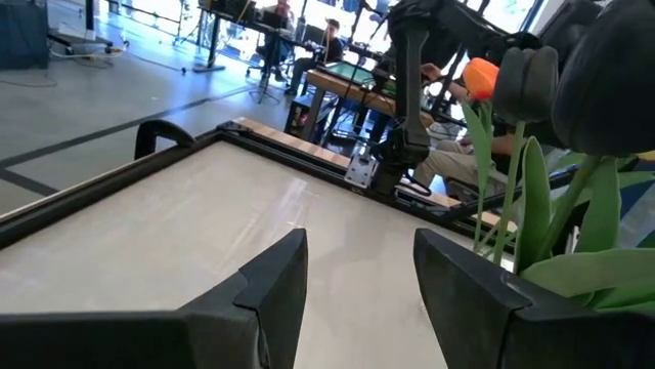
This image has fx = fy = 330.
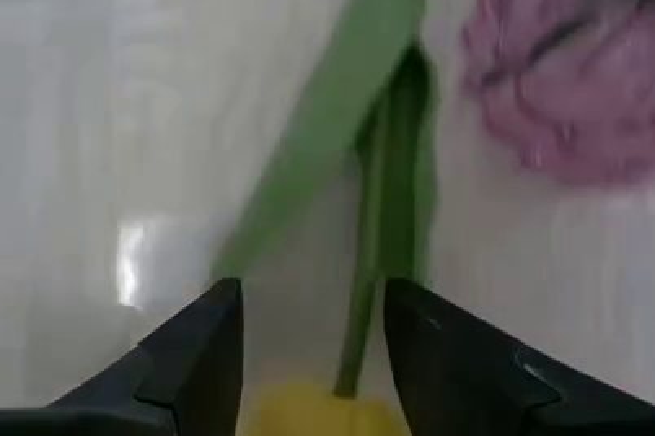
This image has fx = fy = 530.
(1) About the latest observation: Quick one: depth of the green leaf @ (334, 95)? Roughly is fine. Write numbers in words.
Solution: Five inches
